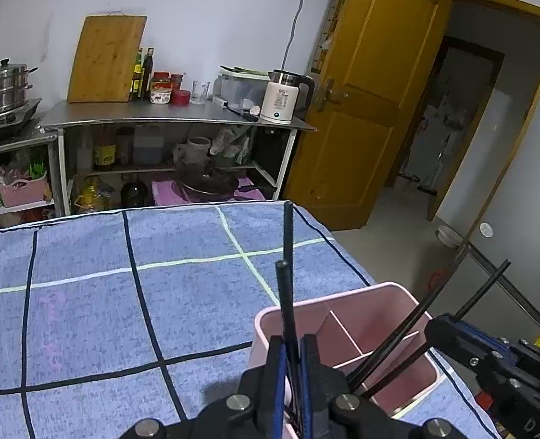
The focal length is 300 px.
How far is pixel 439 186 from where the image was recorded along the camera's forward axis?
3.510 meters

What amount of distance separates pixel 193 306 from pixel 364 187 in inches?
70.28

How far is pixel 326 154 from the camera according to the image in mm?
1615

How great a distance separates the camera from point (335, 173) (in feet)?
5.688

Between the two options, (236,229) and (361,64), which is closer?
(236,229)

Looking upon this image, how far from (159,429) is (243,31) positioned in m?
1.685

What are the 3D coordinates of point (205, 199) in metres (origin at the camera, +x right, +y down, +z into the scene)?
(-0.291, -0.095, 1.323)

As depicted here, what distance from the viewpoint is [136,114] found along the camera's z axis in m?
1.032

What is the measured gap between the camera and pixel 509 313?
2.571ft

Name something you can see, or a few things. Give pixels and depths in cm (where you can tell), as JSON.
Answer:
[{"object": "yellow door", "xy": [373, 105], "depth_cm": 156.0}, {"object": "blue checked cloth", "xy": [80, 331], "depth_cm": 26.8}, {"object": "pink utensil holder", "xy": [397, 317]}]

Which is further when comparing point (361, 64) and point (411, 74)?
point (411, 74)

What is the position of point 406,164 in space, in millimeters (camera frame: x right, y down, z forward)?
(1661, -727, 3373)

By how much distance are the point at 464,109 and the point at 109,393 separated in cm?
387.6

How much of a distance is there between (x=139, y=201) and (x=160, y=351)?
1298mm

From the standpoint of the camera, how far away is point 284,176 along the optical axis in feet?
5.185

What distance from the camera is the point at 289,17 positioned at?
1.398 m

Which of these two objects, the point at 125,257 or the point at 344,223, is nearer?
the point at 125,257

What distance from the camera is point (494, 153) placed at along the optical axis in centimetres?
213.0
